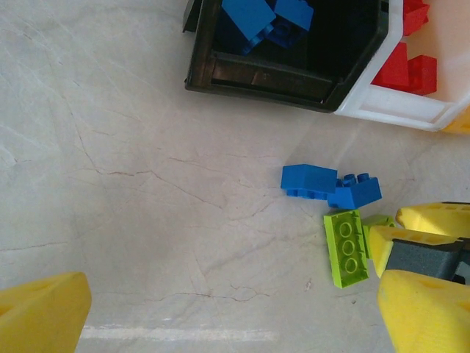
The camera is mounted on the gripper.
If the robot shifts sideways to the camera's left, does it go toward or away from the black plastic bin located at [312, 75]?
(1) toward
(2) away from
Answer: 2
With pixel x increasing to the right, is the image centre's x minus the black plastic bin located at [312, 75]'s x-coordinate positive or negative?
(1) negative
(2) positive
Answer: 1
